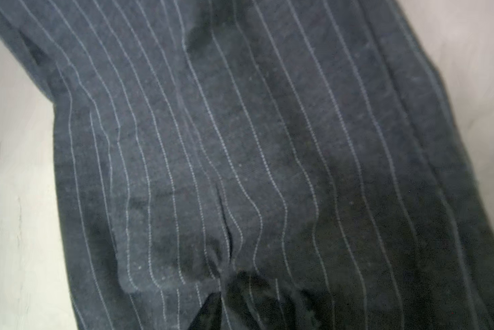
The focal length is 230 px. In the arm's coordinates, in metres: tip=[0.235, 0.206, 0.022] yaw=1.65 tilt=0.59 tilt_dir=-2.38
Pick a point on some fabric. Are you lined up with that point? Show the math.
Fabric: pixel (256, 142)
Going straight down, the gripper lands at: (262, 300)
Error right in the image ≈ 0.001 m
Error up in the image ≈ 0.064 m
Image right, in the arm's axes = (cos(yaw), sin(yaw)) = (cos(1.65), sin(1.65)) = (-0.079, 0.997)
Image up, in the arm's axes = (-sin(yaw), cos(yaw)) = (-0.997, -0.079)
Move = error right × image right + error up × image up = 0.001 × (-0.079, 0.997) + 0.064 × (-0.997, -0.079) = (-0.064, -0.004) m
Goal = tip + move = (0.235, 0.206) + (-0.064, -0.004) = (0.171, 0.202) m
Length of the move = √((-0.064)² + (-0.004)²) = 0.064 m
Lined up (within 0.02 m)? 0.064 ≥ 0.02, so no
